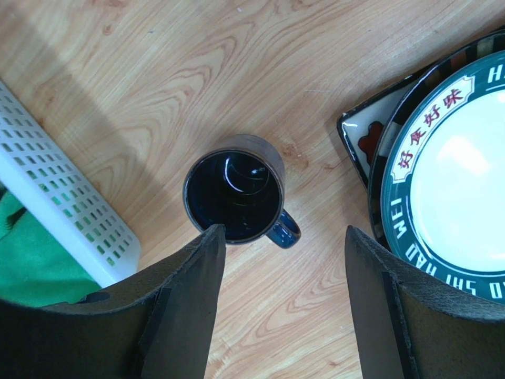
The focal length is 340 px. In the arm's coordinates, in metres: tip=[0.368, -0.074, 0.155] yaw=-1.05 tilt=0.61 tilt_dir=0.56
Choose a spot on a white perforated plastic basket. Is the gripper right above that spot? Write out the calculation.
White perforated plastic basket: at (32, 180)
Where the gripper would land: (290, 171)
Gap right in the image ≈ -0.145 m
Gap up in the image ≈ 0.013 m, after correcting for the viewing angle (in raw pixels, the point is below the landing spot)
Image right, in the arm's axes = (cos(yaw), sin(yaw)) = (cos(-1.05), sin(-1.05)) = (0.498, -0.867)
Image up, in the arm's axes = (-sin(yaw), cos(yaw)) = (0.867, 0.498)
Move = gap right × image right + gap up × image up = -0.145 × (0.498, -0.867) + 0.013 × (0.867, 0.498) = (-0.061, 0.132) m
New position = tip + move = (0.368, -0.074) + (-0.061, 0.132) = (0.307, 0.058) m
Distance to move = √((-0.061)² + 0.132²) = 0.145 m
Lined up (within 0.02 m)? 0.145 ≥ 0.02, so no
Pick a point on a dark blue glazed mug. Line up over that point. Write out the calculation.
Dark blue glazed mug: at (233, 185)
Where the gripper would land: (290, 171)
Gap right in the image ≈ -0.045 m
Gap up in the image ≈ -0.009 m
Image right, in the arm's axes = (cos(yaw), sin(yaw)) = (cos(-1.05), sin(-1.05)) = (0.498, -0.867)
Image up, in the arm's axes = (-sin(yaw), cos(yaw)) = (0.867, 0.498)
Move = gap right × image right + gap up × image up = -0.045 × (0.498, -0.867) + (-0.009) × (0.867, 0.498) = (-0.030, 0.035) m
New position = tip + move = (0.368, -0.074) + (-0.030, 0.035) = (0.338, -0.039) m
Distance to move = √((-0.030)² + 0.035²) = 0.046 m
Already lined up (within 0.02 m)? 0.046 ≥ 0.02, so no
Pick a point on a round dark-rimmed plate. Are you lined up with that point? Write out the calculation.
Round dark-rimmed plate: at (500, 203)
Where the gripper would land: (290, 171)
Gap right in the image ≈ 0.168 m
Gap up in the image ≈ -0.020 m
Image right, in the arm's axes = (cos(yaw), sin(yaw)) = (cos(-1.05), sin(-1.05)) = (0.498, -0.867)
Image up, in the arm's axes = (-sin(yaw), cos(yaw)) = (0.867, 0.498)
Move = gap right × image right + gap up × image up = 0.168 × (0.498, -0.867) + (-0.020) × (0.867, 0.498) = (0.066, -0.156) m
New position = tip + move = (0.368, -0.074) + (0.066, -0.156) = (0.434, -0.230) m
Distance to move = √(0.066² + (-0.156)²) = 0.169 m
Lined up (within 0.02 m)? 0.169 ≥ 0.02, so no
